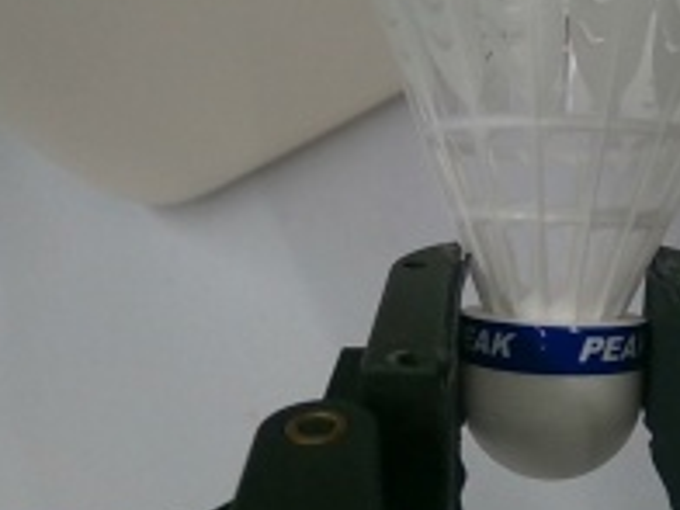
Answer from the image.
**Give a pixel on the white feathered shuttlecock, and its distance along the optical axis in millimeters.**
(577, 95), 76 mm

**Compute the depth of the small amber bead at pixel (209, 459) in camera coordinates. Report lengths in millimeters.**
not in this picture

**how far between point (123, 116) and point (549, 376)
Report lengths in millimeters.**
140

